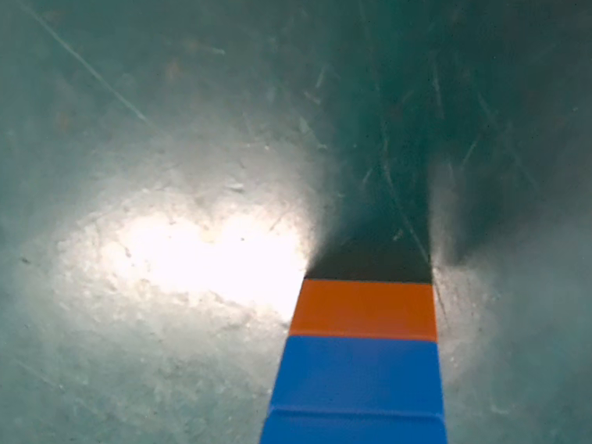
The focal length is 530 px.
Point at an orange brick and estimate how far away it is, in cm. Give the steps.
Location: (340, 307)
Edges: (296, 307), (434, 312)
Size in pixels = √((434 − 296)² + (312 − 307)²) = 138 px
Physical size ≈ 3.0 cm
Depth = focal length × physical size / size in pixels = 530 × 3.0 / 138 = 11.5 cm
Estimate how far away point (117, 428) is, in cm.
16.0
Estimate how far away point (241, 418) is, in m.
0.154
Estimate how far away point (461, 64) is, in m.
0.107
